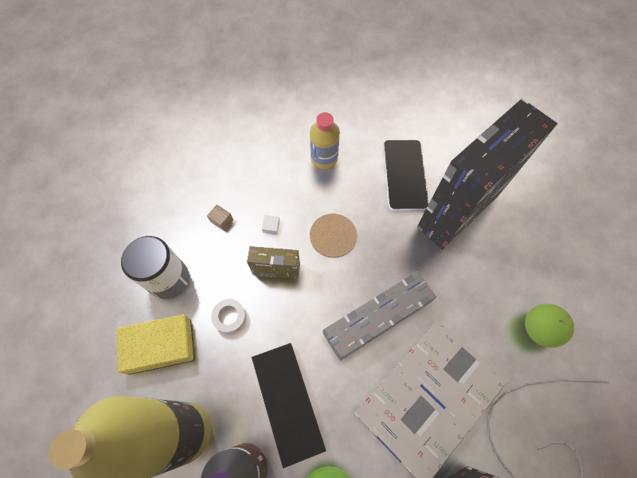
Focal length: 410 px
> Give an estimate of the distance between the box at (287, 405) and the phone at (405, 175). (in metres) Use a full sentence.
The direct distance between the box at (287, 405) and the phone at (405, 175) works out to 0.465 m.
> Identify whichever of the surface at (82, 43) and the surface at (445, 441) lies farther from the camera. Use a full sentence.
Given the surface at (82, 43) and the surface at (445, 441), the farther one from the lens is the surface at (82, 43).
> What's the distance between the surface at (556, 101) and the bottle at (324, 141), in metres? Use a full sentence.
The distance from the surface at (556, 101) to the bottle at (324, 141) is 0.526 m.
